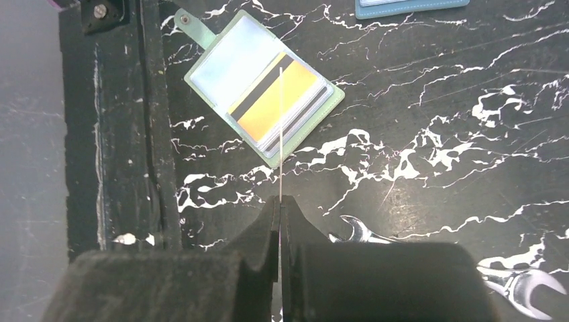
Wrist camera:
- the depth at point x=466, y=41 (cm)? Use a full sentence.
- Point x=466, y=41 sits 27.1 centimetres from the camera.
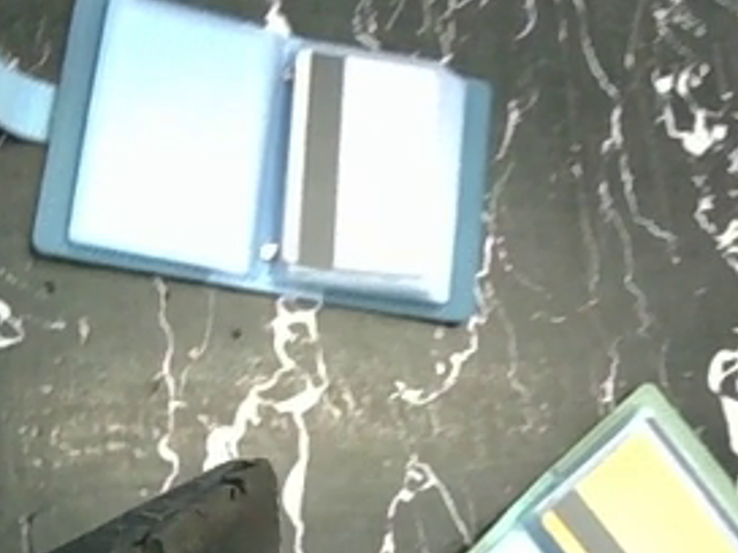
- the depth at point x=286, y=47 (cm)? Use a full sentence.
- Point x=286, y=47 sits 47.6 centimetres from the camera.
